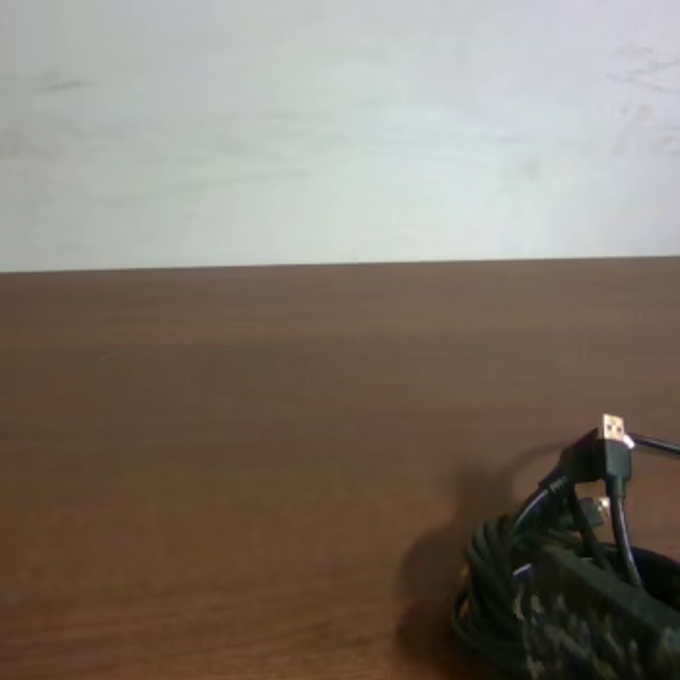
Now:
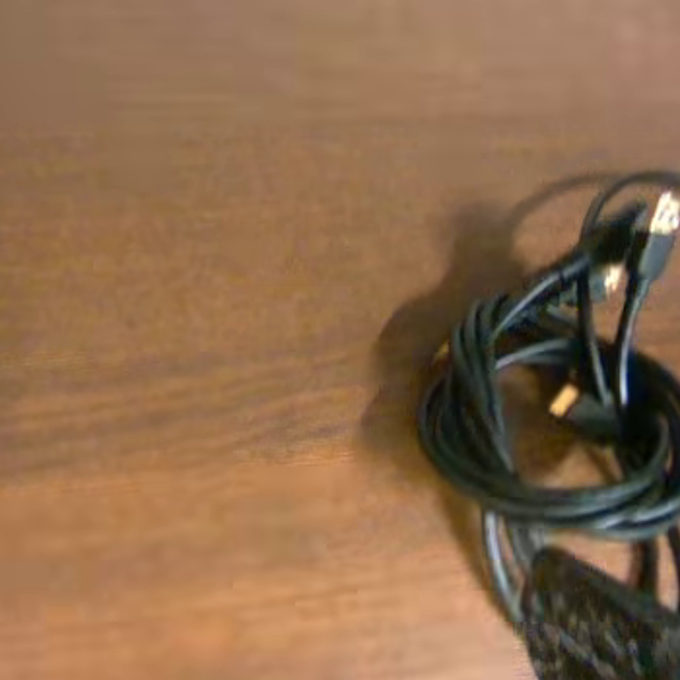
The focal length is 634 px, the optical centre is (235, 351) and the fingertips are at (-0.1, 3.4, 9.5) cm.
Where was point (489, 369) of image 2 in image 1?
[507, 571]
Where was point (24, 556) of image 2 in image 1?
out of view
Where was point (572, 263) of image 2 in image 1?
[555, 480]
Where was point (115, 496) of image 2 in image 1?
out of view
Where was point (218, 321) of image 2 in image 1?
[254, 551]
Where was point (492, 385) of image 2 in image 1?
[509, 577]
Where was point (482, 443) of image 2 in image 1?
[513, 626]
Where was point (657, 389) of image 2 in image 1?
[675, 583]
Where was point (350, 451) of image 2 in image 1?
[390, 659]
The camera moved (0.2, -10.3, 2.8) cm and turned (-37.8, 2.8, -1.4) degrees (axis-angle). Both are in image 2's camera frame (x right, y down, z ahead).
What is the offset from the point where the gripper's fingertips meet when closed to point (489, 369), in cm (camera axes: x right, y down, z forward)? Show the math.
Same point in image 1: (507, 571)
Lens distortion: small
Corrected for the turn = (507, 571) rotated by (37.8, -2.8, 1.4) degrees = (469, 143)
Disparity in y = 143 - 369 = -226 px
Pixels from centre = 143 - 351 = -208 px
Depth = (focal length × move down - pixels from centre × move ahead) / disparity = (634 × (-10.3) - (-208) × 2.8) / (-226) = (-6530.2 - (-582.4)) / (-226) = -5947.8 / (-226) = 26.3 cm
Right of the camera = (x - centre x) × depth / focal length = (489 - 235) × 26.3 / 634 = 10.5 cm
Down from the camera = (y - centre y) × depth / focal length = (369 - 351) × 26.3 / 634 = 0.7 cm
Offset = (right, down, depth) - fingertips = (10.5, 0.7, 26.3) - (-0.1, 3.4, 9.5) = (10.6, -2.7, 16.8) cm
Between the fingers? no
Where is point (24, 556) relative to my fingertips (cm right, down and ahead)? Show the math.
Same point in image 1: out of view, so can't triangulate
Estimated depth ≈ 24.3 cm
Right of the camera = (x - centre x) × depth / focal length = (24 - 235) × 24.3 / 634 = -8.1 cm
Down from the camera = (y - centre y) × depth / focal length = (556 - 351) × 24.3 / 634 = 7.9 cm
Offset = (right, down, depth) - fingertips = (-8.1, 7.9, 24.3) - (-0.1, 3.4, 9.5) = (-8.0, 4.5, 14.8) cm
Between the fingers? no
